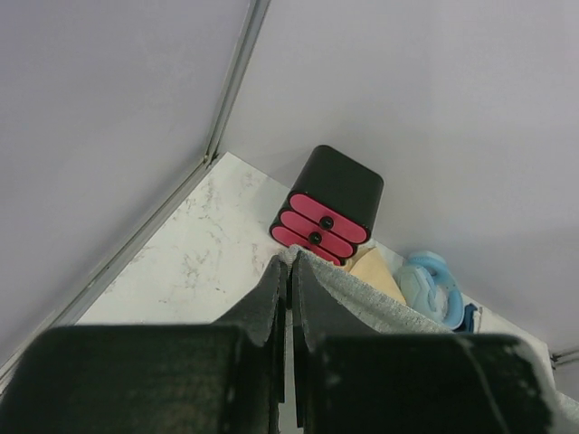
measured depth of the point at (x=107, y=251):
680 mm
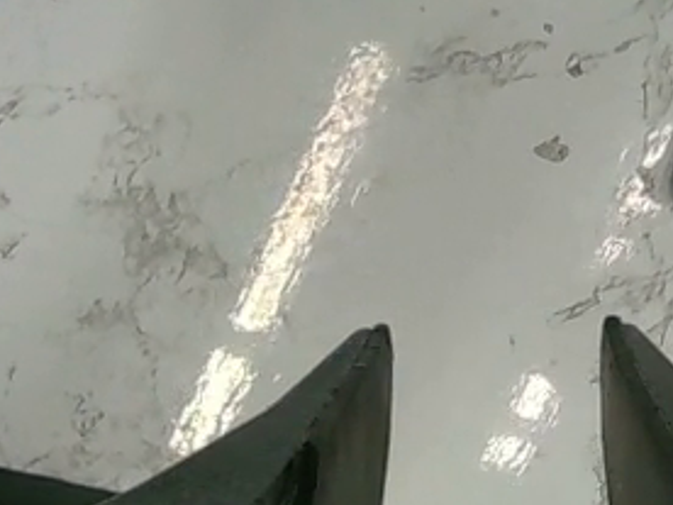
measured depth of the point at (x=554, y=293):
292 mm
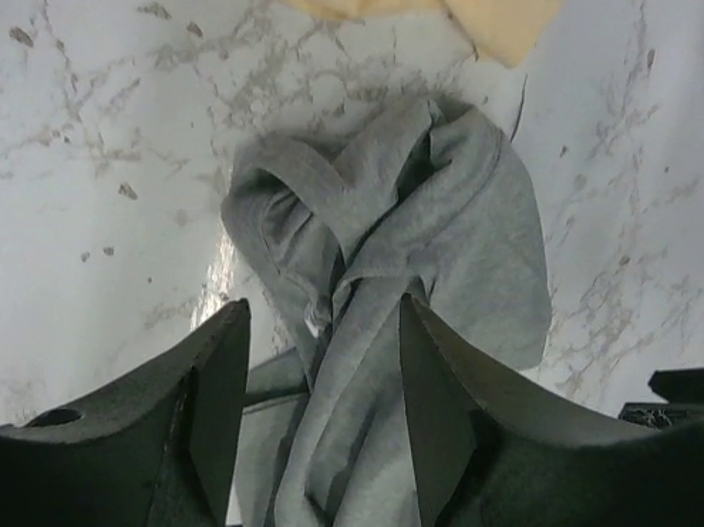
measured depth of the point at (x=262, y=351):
350 mm
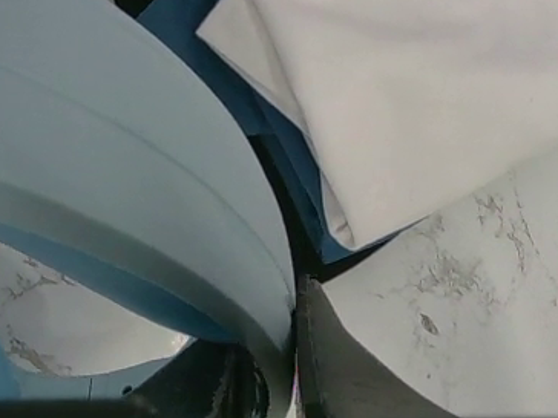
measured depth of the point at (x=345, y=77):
217 mm
